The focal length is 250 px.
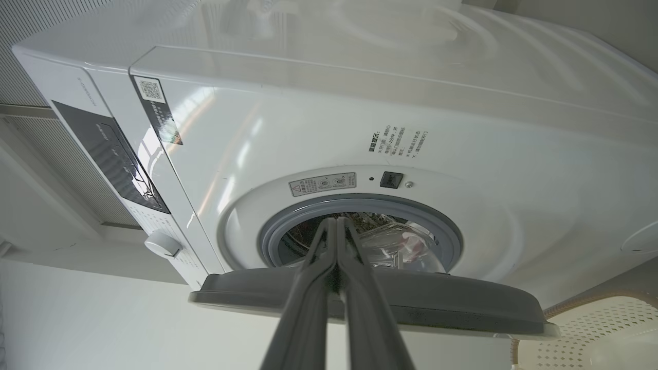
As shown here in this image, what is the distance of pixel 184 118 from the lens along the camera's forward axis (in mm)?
226

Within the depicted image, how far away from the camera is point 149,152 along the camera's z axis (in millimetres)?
264

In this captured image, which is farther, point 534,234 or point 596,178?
point 534,234

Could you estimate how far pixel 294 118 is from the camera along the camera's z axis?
22.2 centimetres

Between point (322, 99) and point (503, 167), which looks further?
point (503, 167)

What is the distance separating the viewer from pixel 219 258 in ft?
1.441

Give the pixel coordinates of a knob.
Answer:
[162, 243]

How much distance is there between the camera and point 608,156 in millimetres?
232

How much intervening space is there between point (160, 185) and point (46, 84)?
0.444 feet

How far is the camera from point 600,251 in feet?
1.185

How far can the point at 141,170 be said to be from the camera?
0.289 meters

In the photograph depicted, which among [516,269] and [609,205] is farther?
[516,269]

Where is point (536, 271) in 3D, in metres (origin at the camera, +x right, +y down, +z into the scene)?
(0.358, 0.112, 0.421)

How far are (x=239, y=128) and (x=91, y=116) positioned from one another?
147 millimetres

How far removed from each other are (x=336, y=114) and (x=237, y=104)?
8.4 centimetres

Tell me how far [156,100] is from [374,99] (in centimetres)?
18.5

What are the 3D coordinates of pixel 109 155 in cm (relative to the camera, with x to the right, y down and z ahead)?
(-24.4, -5.6, 27.8)

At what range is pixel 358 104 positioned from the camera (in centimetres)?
20.8

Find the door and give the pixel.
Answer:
(439, 296)
